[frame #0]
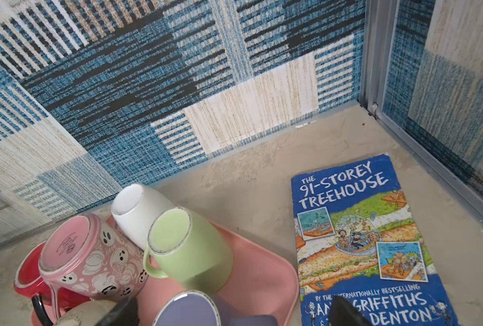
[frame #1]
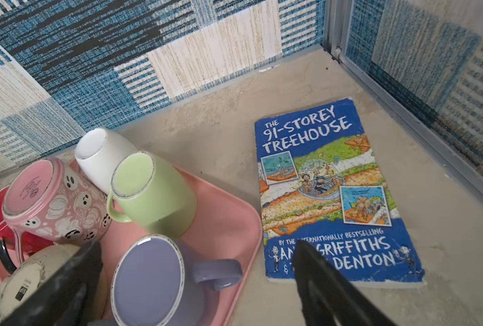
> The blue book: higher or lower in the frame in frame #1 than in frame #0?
higher
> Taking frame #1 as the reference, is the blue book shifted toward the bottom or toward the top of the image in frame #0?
toward the bottom
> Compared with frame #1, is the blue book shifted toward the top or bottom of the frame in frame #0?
bottom
